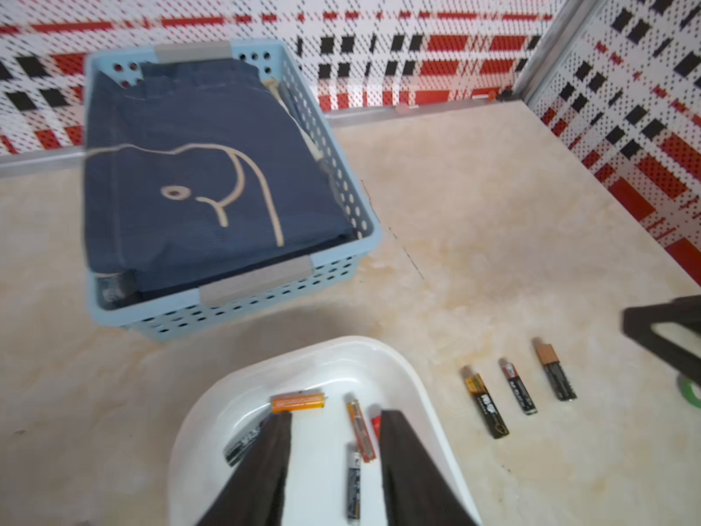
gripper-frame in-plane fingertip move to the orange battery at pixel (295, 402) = left by 1.2 in; down by 4.6 in
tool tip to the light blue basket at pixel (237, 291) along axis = 4.3 in
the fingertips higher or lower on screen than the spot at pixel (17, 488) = higher
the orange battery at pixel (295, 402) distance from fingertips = 6.3 in
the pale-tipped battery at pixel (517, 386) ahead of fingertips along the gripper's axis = 5.3 in
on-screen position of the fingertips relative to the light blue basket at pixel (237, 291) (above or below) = below
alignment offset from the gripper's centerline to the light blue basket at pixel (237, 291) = left by 2.6 in; down by 0.9 in
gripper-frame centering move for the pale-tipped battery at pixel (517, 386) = right by 6.8 in; down by 5.3 in
